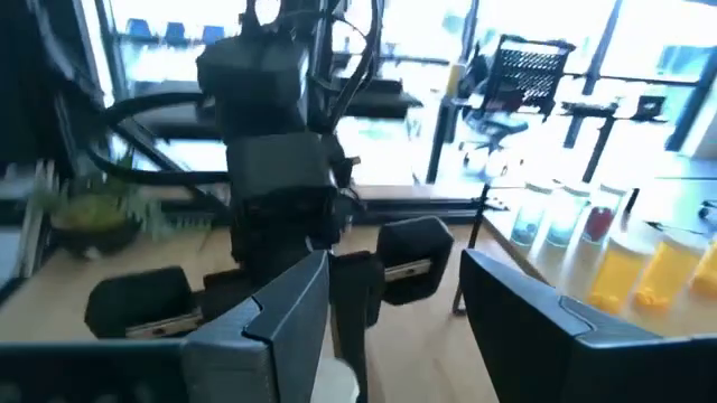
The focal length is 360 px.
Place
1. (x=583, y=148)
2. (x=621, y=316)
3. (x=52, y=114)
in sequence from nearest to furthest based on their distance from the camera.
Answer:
(x=621, y=316), (x=52, y=114), (x=583, y=148)

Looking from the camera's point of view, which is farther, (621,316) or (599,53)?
(599,53)

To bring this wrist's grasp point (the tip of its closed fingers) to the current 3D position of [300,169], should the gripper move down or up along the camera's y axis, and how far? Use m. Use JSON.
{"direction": "up", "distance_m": 0.035}

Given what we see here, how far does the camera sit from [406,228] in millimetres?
214

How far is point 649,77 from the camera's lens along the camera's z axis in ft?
12.740

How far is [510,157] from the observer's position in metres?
3.595

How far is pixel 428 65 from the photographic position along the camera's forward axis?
333.4cm

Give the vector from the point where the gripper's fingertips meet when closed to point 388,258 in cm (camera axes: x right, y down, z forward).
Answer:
(0.3, 1.4, 10.2)

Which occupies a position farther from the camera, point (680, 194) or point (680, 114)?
point (680, 114)

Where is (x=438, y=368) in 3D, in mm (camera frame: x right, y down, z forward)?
(77, 177, 382)

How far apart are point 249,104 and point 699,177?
4.856 m

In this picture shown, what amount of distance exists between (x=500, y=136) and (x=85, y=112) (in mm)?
3389

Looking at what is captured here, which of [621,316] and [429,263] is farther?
[621,316]

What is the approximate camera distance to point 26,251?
45.4 centimetres

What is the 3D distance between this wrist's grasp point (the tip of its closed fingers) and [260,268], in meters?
0.098

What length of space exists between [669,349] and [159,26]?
116.46 inches

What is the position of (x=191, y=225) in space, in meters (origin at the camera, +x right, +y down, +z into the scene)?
(-0.271, 0.037, 0.561)

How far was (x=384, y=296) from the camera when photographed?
0.717 feet

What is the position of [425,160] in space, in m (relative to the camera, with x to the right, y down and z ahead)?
(0.467, -0.321, 2.839)

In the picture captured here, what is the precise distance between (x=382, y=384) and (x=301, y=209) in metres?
0.251

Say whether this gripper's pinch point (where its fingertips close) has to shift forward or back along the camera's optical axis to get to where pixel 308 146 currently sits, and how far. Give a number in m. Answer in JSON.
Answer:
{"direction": "forward", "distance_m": 0.083}

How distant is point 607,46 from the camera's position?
3.636m

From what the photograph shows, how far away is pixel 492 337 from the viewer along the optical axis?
85mm

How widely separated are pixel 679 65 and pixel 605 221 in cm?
492.1

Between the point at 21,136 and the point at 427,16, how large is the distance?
10.558ft

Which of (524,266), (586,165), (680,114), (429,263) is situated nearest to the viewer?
(429,263)

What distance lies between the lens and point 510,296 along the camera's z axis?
77 millimetres
